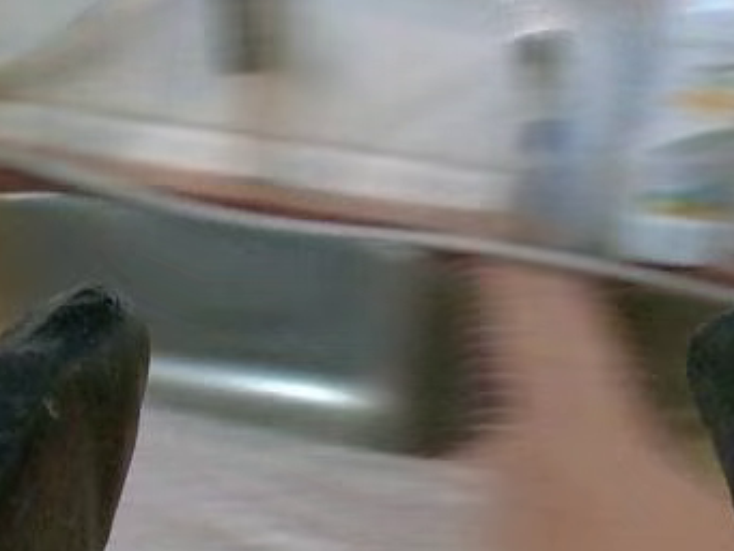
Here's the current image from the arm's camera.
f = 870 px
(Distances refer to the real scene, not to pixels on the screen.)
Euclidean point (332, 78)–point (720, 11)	29 centimeters
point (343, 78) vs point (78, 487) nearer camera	point (78, 487)
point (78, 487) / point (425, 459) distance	26 centimeters
